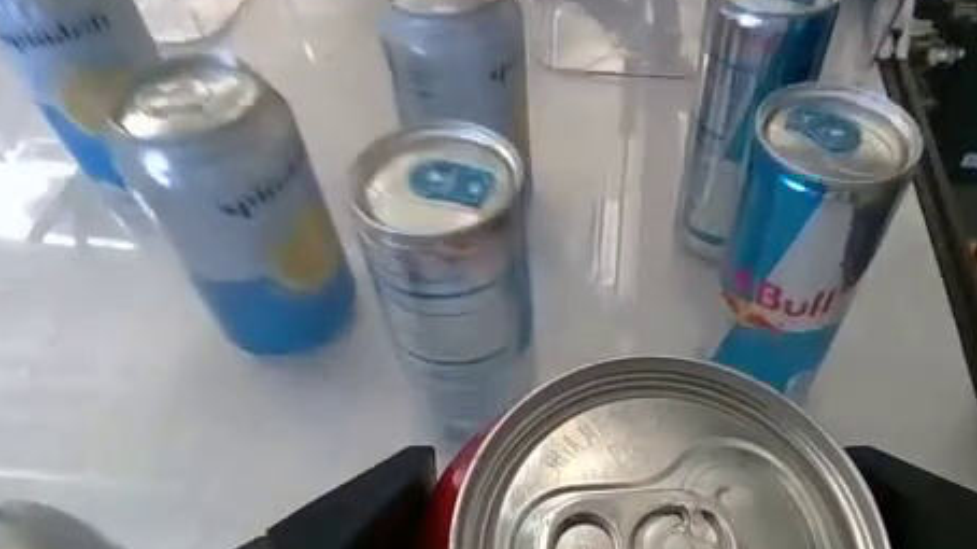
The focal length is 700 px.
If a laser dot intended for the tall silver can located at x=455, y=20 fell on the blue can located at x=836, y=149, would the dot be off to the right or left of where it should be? right
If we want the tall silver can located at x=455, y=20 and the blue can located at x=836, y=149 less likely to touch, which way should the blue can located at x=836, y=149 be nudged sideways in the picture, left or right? right
